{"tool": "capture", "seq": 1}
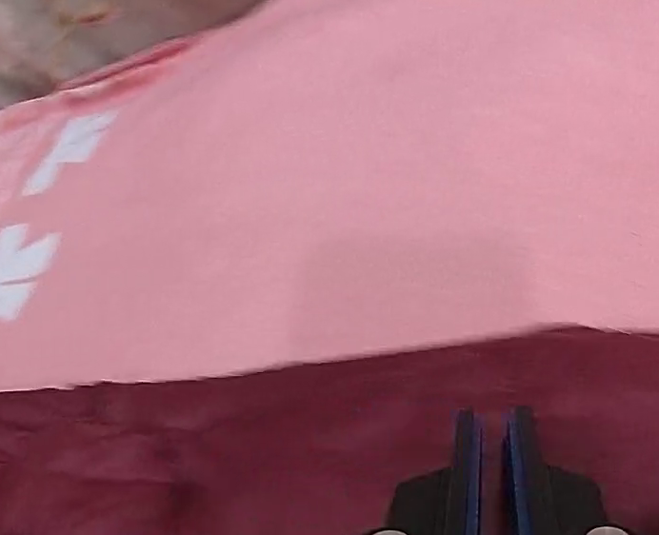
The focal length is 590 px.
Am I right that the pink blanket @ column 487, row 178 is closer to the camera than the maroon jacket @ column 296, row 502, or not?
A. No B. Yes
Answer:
A
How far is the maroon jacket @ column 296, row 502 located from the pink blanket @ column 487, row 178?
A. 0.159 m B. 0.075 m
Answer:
A
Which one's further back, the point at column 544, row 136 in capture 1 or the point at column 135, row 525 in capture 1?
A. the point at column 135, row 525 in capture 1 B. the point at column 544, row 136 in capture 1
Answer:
B
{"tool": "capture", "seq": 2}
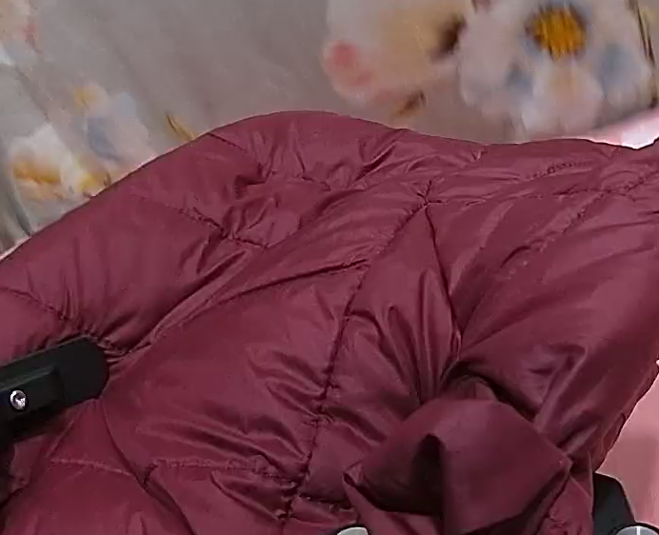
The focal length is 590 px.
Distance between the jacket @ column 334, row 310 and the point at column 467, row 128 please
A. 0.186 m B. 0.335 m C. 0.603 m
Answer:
C
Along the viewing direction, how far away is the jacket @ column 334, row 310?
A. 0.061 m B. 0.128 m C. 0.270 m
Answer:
B
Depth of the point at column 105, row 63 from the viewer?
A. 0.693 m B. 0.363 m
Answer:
A
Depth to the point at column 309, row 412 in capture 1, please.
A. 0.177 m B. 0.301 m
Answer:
A
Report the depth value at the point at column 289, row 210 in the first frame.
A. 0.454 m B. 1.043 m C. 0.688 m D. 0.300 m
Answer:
D
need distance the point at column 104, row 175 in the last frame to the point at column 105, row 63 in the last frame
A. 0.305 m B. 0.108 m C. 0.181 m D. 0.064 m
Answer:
C
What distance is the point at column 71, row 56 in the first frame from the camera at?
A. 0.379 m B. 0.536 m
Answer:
B
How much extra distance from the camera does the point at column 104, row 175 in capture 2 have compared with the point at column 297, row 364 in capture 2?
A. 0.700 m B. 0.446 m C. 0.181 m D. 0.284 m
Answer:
A
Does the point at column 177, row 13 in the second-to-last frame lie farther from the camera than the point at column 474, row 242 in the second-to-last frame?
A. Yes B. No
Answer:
A
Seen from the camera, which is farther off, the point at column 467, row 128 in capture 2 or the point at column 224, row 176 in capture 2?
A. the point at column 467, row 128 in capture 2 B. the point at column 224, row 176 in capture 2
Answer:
A
